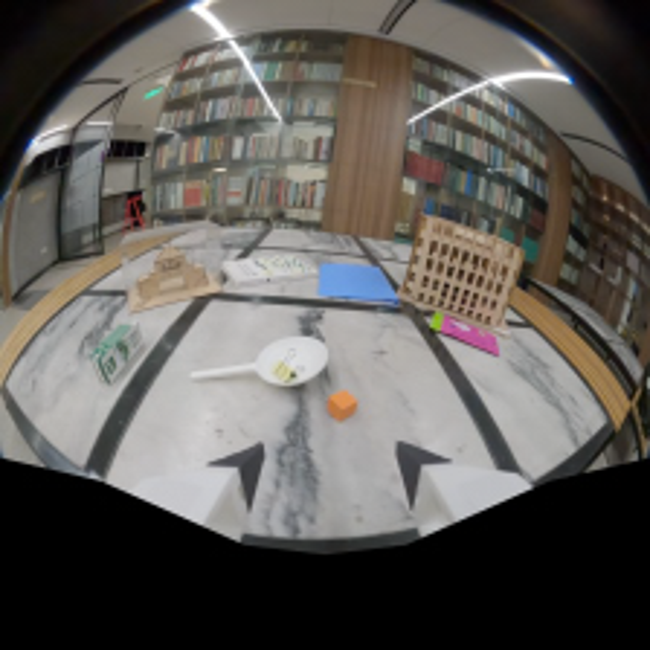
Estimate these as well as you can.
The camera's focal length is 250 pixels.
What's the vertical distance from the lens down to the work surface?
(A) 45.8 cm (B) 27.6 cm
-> B
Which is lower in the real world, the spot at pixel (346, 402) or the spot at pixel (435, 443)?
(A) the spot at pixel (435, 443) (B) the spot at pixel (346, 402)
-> A
